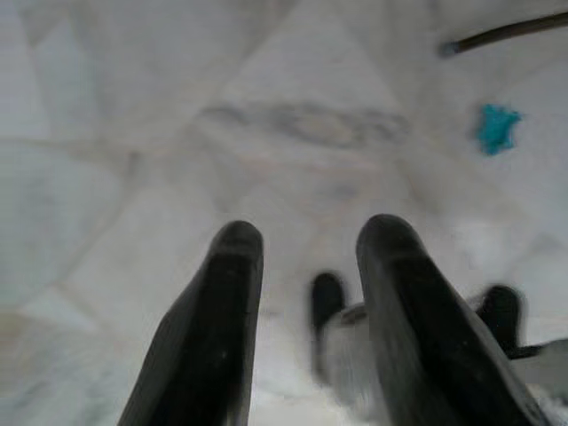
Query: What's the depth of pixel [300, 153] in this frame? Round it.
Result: 64 centimetres
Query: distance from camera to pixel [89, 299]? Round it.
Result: 63 centimetres
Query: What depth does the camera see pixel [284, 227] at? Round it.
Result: 63 centimetres
